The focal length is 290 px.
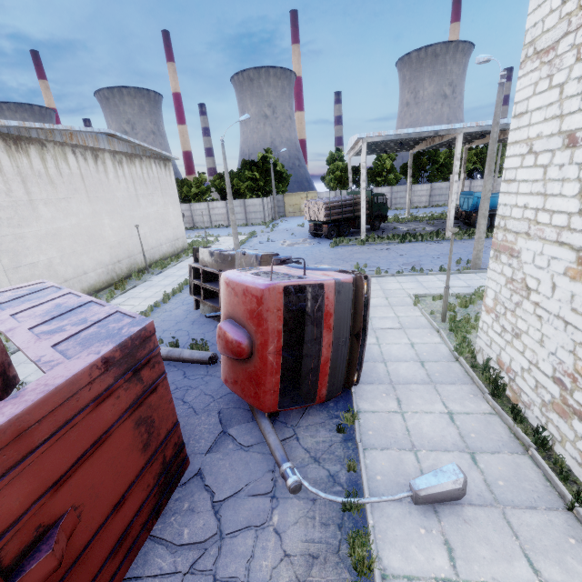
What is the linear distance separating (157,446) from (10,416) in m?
2.49

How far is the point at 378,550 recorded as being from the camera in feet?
13.6

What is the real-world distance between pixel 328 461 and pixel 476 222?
2734 centimetres

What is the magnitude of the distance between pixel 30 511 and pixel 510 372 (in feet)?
27.8

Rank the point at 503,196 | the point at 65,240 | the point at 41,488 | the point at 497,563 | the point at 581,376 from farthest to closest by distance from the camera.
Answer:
1. the point at 65,240
2. the point at 503,196
3. the point at 581,376
4. the point at 497,563
5. the point at 41,488

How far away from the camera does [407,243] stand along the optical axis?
76.2 feet

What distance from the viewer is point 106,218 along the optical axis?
17797 millimetres

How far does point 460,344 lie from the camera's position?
824 centimetres

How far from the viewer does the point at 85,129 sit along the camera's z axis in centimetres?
1572

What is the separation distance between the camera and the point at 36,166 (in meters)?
13.6

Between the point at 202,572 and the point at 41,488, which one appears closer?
the point at 41,488

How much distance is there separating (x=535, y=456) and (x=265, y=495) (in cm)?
482

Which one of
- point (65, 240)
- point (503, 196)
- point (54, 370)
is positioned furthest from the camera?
point (65, 240)

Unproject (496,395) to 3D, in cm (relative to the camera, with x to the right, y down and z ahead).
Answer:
(474, 240, 670)

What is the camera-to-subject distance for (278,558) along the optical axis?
415 cm

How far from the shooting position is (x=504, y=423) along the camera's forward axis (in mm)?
6059

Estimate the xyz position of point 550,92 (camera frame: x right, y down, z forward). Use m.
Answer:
(4.63, -3.54, 5.19)

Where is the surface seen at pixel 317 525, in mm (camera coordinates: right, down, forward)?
(417, 3637, 4520)

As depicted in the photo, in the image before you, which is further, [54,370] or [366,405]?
[366,405]

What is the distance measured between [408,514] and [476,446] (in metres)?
2.05

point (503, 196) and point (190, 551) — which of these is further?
point (503, 196)

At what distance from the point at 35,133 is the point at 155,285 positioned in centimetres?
890

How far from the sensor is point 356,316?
6.89 metres
